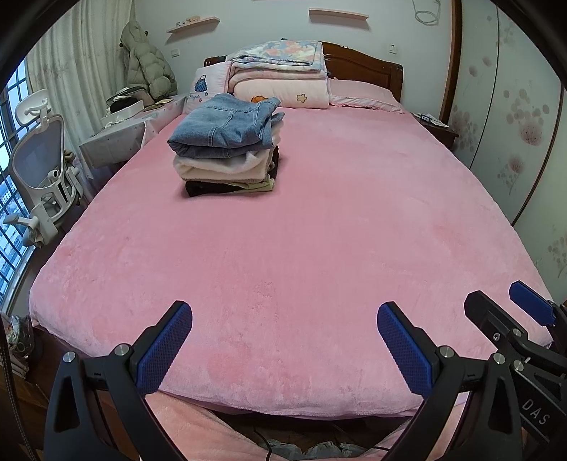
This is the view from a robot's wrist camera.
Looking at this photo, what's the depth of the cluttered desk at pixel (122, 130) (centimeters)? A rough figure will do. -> approximately 101cm
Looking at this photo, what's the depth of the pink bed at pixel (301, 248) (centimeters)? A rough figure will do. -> approximately 47cm
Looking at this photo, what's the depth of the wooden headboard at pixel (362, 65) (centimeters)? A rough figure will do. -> approximately 144cm
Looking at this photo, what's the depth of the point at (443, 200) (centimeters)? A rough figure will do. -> approximately 63cm
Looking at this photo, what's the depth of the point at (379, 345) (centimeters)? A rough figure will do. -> approximately 31cm
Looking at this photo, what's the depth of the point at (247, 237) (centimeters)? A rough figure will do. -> approximately 50cm
